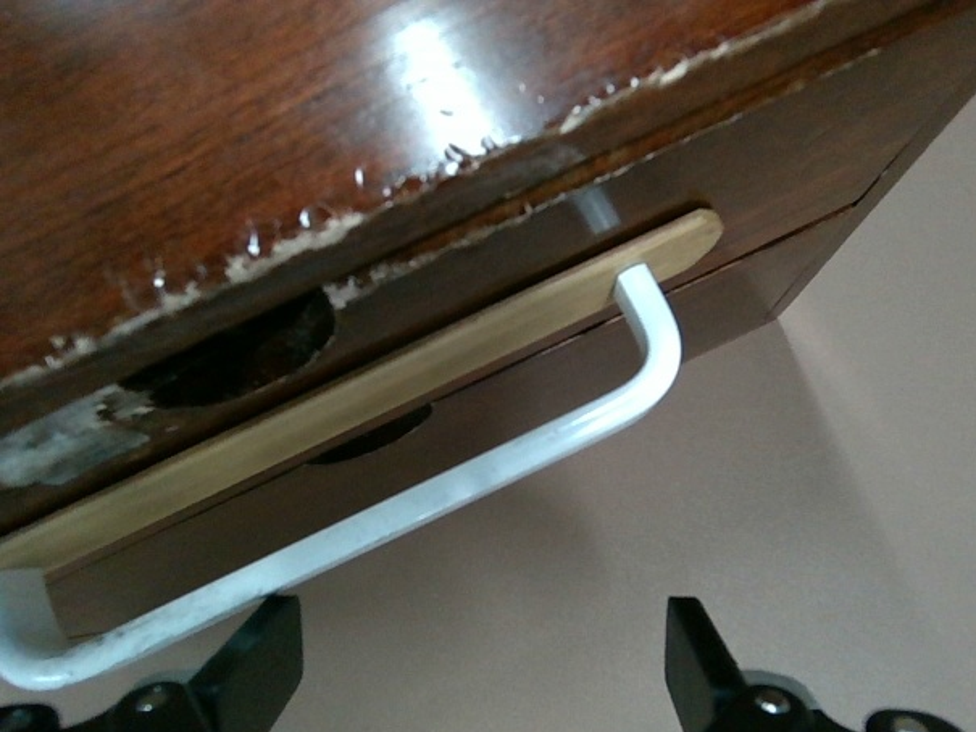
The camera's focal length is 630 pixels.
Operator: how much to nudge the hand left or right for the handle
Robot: Left by 3.7 in
